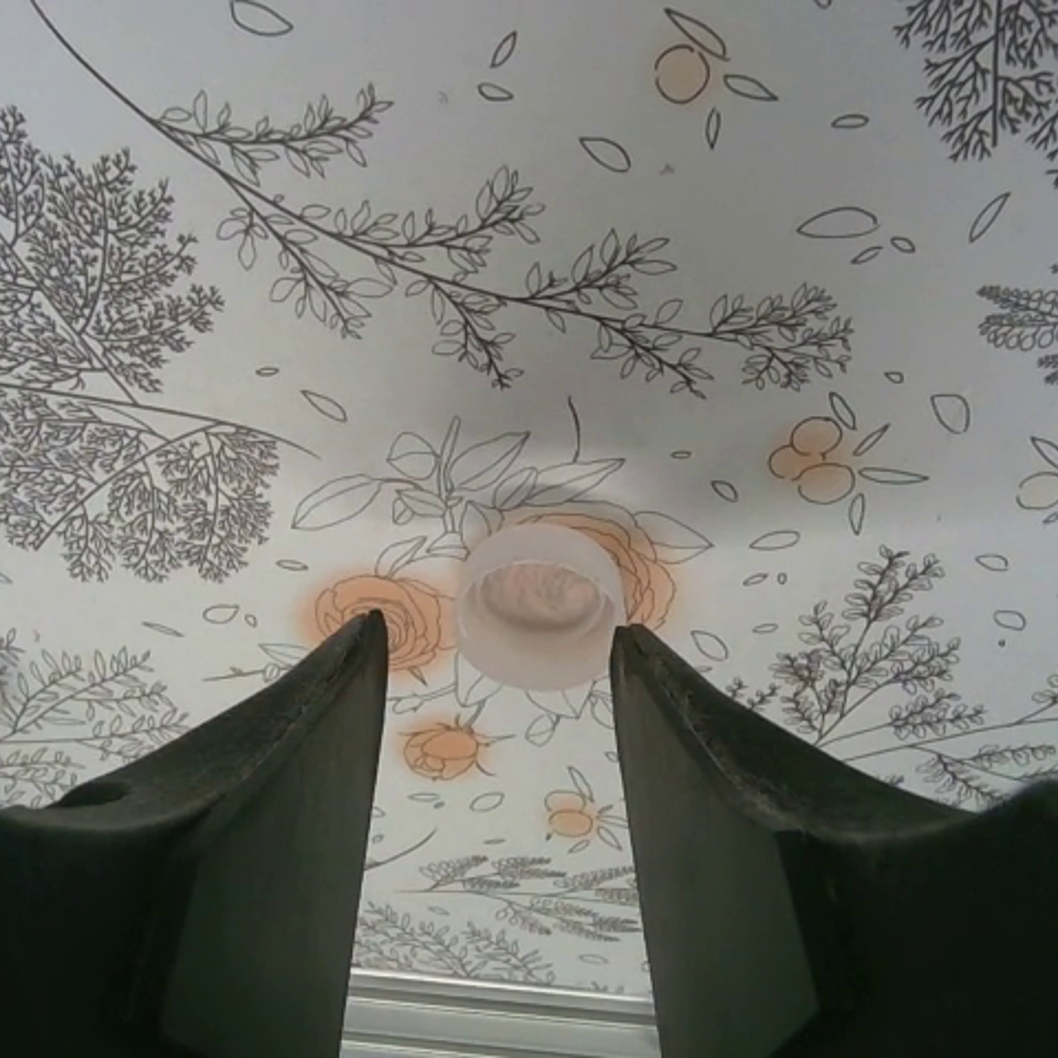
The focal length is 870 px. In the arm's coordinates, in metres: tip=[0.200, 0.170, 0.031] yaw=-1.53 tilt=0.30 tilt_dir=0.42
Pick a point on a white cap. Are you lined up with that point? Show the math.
White cap: pixel (538, 607)
Spot straight below the gripper: (508, 575)
Error right in the picture ≈ 0.006 m
Error up in the picture ≈ -0.011 m
Picture right, in the arm's axes = (cos(yaw), sin(yaw)) = (cos(-1.53), sin(-1.53)) = (0.041, -0.999)
Picture up, in the arm's axes = (-sin(yaw), cos(yaw)) = (0.999, 0.041)
Move = error right × picture right + error up × picture up = 0.006 × (0.041, -0.999) + (-0.011) × (0.999, 0.041) = (-0.011, -0.006) m
Goal = tip + move = (0.200, 0.170) + (-0.011, -0.006) = (0.189, 0.164) m
Length of the move = √((-0.011)² + (-0.006)²) = 0.013 m
Lined up (within 0.02 m)? 0.013 < 0.02, so yes
